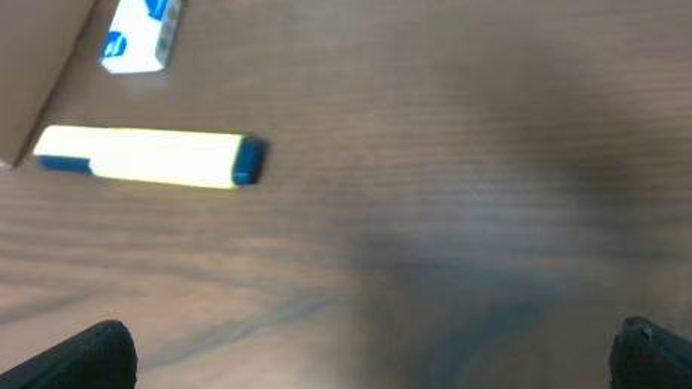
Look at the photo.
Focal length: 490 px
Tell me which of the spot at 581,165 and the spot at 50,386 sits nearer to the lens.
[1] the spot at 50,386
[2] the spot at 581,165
1
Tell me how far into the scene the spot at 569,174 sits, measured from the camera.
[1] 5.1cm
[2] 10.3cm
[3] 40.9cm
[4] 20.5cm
4
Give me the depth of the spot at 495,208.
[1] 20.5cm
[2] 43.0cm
1
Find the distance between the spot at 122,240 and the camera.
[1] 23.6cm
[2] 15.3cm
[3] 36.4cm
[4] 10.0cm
1
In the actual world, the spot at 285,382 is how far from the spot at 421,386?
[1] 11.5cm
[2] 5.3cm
2
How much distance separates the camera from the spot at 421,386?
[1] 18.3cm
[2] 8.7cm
1
